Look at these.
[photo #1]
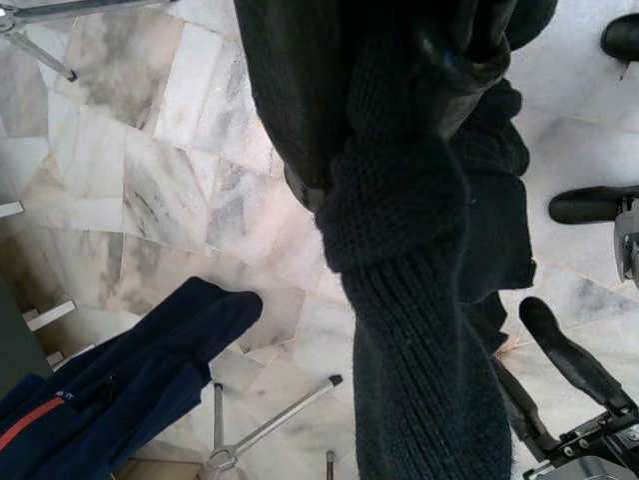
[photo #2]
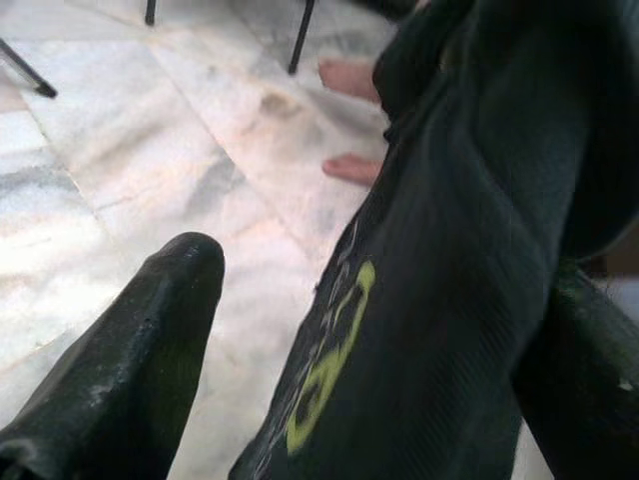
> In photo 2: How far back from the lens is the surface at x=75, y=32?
93.7 cm.
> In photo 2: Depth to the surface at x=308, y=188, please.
93.3 cm.
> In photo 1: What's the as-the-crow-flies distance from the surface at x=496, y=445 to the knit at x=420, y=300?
2.6 cm.
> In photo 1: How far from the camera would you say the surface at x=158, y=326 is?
89.6 cm.
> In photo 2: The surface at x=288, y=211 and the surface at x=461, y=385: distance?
83.8 cm.
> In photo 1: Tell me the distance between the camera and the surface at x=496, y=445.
6.1 cm.
